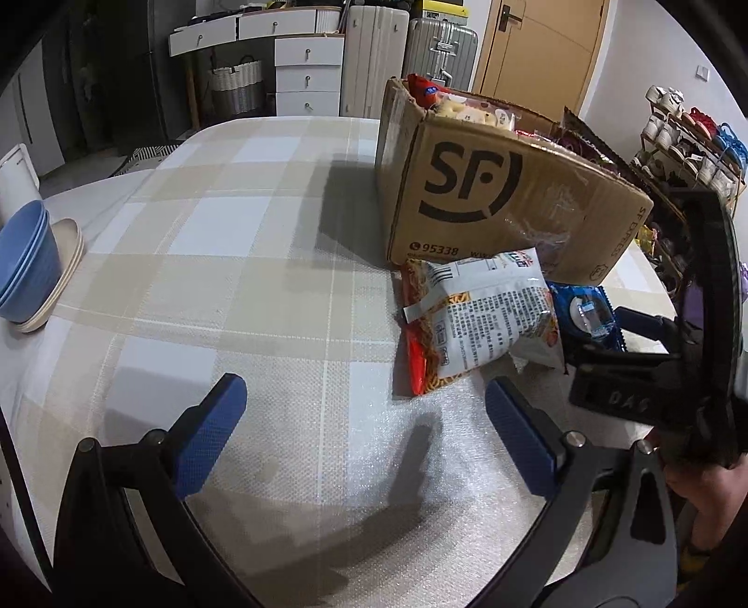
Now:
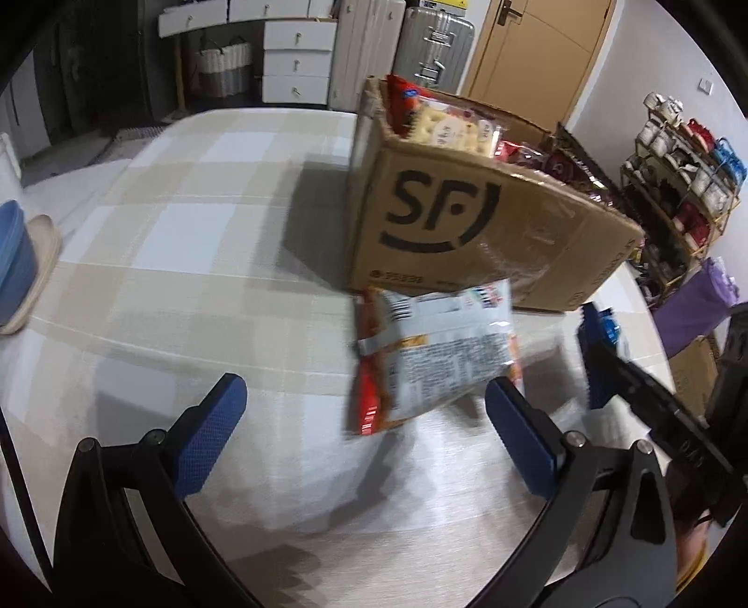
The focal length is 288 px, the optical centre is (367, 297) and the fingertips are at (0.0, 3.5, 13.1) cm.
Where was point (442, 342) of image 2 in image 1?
[484, 297]
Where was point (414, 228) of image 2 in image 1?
[449, 197]
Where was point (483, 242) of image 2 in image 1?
[510, 212]
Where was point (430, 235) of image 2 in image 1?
[464, 204]
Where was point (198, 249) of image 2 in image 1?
[236, 236]
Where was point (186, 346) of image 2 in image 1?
[227, 321]
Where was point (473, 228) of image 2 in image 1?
[501, 196]
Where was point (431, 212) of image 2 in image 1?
[464, 181]
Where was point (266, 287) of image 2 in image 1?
[307, 266]
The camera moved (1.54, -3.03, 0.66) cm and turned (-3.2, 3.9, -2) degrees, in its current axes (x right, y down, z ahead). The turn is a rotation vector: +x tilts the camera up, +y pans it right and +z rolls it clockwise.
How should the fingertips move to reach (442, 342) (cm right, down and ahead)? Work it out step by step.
In image 1: (484, 297)
Lens distortion: small
With the camera's turn undone = (484, 297) rotated by (3.2, -3.9, 2) degrees = (462, 285)
Disparity in y = 285 − 342 = -57 px
Pixels from centre = 285 − 297 = -12 px
Depth = (focal length × move down − pixels from centre × move ahead) ÷ disparity = (288 × (-3.03) − (-12) × 0.66) ÷ (-57) = (-872.64 − (-7.92)) ÷ (-57) = -864.72 ÷ (-57) = 15.2 cm
Right of the camera ≈ 4.1 cm
Down from the camera ≈ 2.5 cm
Offset = (right, down, depth) − fingertips = (4.1, 2.5, 15.2) − (0.0, 3.5, 13.1) = (4.1, -1.0, 2.1) cm
Between the fingers? no
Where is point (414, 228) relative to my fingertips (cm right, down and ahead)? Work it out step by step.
In image 1: (449, 197)
Lens distortion: too large to triangulate
Depth ≈ 16.2 cm
Right of the camera = (x − centre x) × depth ÷ focal length = (414 − 367) × 16.2 ÷ 288 = 2.6 cm
Down from the camera = (y − centre y) × depth ÷ focal length = (228 − 297) × 16.2 ÷ 288 = -3.9 cm
Offset = (right, down, depth) − fingertips = (2.6, -3.9, 16.2) − (0.0, 3.5, 13.1) = (2.6, -7.4, 3.1) cm
Between the fingers? no
